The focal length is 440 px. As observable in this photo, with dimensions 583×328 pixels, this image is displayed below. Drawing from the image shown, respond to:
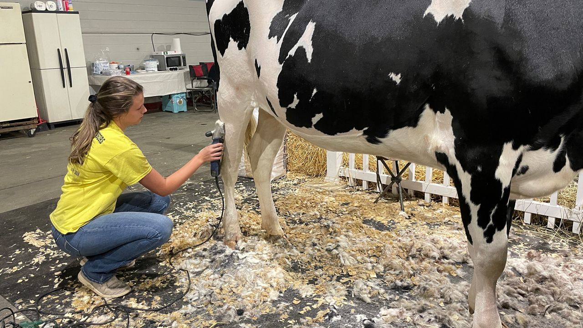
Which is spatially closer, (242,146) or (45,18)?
(242,146)

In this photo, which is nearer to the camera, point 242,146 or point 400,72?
point 400,72

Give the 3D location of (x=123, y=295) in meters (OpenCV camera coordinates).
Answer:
(-0.97, 0.76, 2.52)

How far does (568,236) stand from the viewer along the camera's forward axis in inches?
121

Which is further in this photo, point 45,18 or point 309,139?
point 45,18

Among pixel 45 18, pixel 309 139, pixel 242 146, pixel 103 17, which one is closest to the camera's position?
pixel 309 139

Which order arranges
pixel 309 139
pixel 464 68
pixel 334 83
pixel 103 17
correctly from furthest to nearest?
pixel 103 17 → pixel 309 139 → pixel 334 83 → pixel 464 68

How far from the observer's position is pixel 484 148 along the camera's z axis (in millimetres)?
1668

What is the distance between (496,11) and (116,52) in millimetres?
9985

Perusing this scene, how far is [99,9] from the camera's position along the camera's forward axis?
9.68m

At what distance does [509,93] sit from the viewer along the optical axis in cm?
157

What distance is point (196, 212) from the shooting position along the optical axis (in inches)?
153

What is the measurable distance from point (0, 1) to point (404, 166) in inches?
315

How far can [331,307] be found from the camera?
232 centimetres

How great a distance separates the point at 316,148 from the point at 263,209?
5.80ft

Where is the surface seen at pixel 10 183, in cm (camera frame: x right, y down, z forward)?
(-323, 22, 501)

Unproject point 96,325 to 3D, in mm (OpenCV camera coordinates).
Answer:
(-1008, 832, 2254)

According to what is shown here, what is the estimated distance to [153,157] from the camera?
19.6ft

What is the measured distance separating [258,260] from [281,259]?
154 mm

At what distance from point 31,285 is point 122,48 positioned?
339 inches

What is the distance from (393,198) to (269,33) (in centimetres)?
219

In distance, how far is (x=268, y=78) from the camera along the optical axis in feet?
7.61

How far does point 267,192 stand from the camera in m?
3.19
